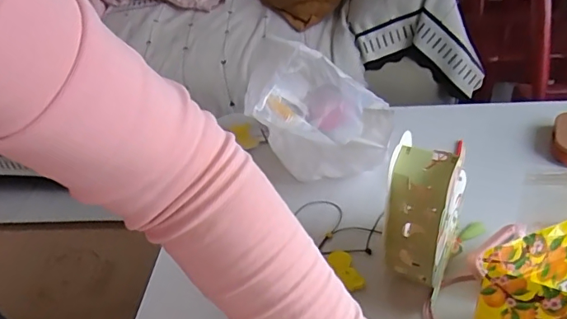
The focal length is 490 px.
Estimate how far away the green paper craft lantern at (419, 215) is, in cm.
55.5
